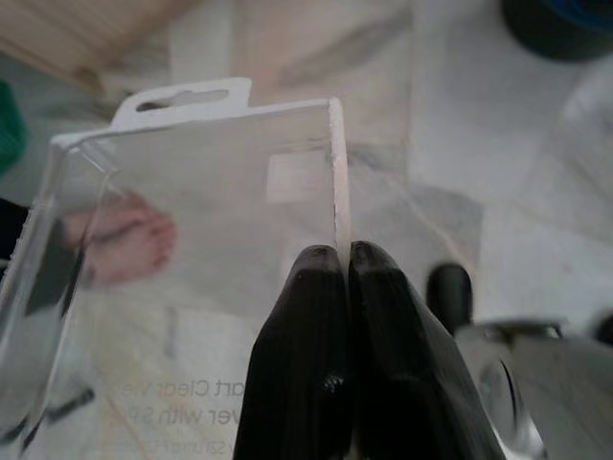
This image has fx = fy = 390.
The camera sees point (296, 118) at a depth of fourteen centimetres.
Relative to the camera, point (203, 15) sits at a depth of seventy-six centimetres.
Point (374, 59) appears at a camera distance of sixty-seven centimetres.
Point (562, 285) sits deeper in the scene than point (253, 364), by fifty-four centimetres.
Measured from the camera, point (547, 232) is sixty-one centimetres away.
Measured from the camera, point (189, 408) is twelve centimetres away.
